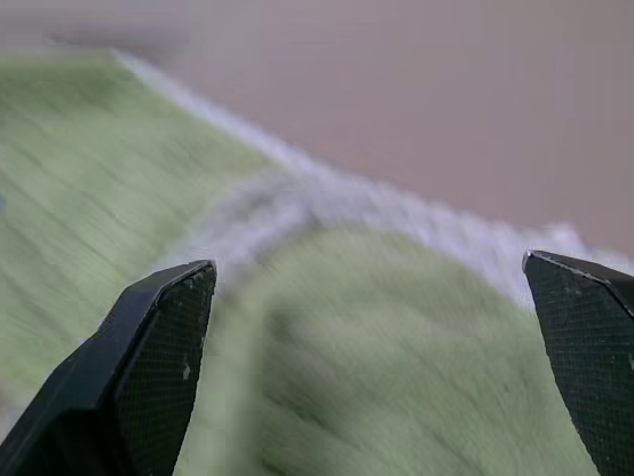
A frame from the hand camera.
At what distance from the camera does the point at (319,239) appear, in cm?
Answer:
14.5
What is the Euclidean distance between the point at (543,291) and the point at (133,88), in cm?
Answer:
19.9
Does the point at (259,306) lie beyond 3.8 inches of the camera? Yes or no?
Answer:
yes
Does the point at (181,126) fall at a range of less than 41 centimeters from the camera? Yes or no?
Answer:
yes
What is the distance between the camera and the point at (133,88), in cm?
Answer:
21.6
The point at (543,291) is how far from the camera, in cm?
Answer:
9.3
